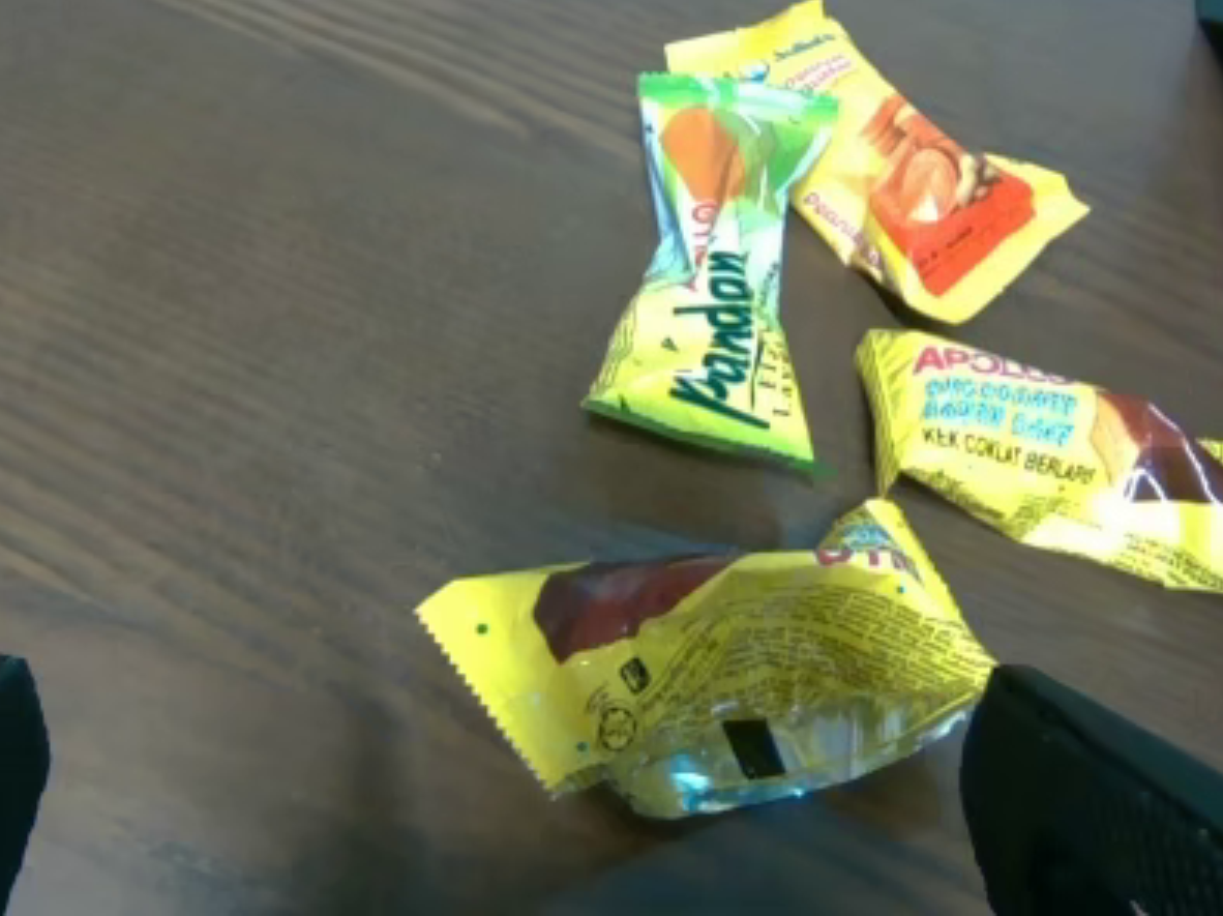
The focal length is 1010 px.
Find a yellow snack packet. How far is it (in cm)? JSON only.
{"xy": [699, 681], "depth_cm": 18.1}
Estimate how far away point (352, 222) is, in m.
0.281
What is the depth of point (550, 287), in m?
0.276
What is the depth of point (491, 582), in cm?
20.5
